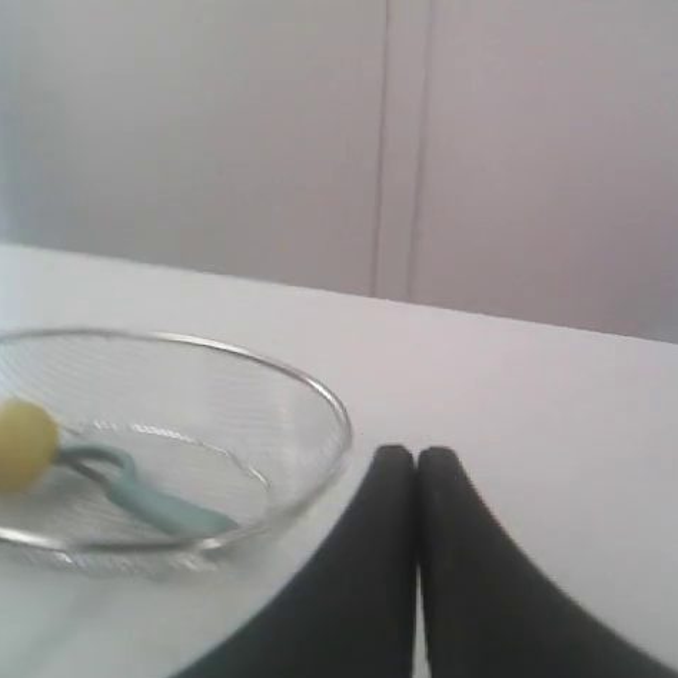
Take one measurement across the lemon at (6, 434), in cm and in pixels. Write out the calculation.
Physical size ≈ 5.5 cm
Edge pixels: (6, 401), (6, 492)
Apparent size = 492 − 401 = 91 px
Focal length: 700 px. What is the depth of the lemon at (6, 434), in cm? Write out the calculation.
Depth = focal length × physical size / apparent size = 700 × 5.5 / 91 = 42.3 cm
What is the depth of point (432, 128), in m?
1.026
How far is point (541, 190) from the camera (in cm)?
104.6
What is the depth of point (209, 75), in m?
1.028
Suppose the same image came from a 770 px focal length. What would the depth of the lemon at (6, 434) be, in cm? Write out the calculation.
Depth = focal length × physical size / apparent size = 770 × 5.5 / 91 = 46.5 cm
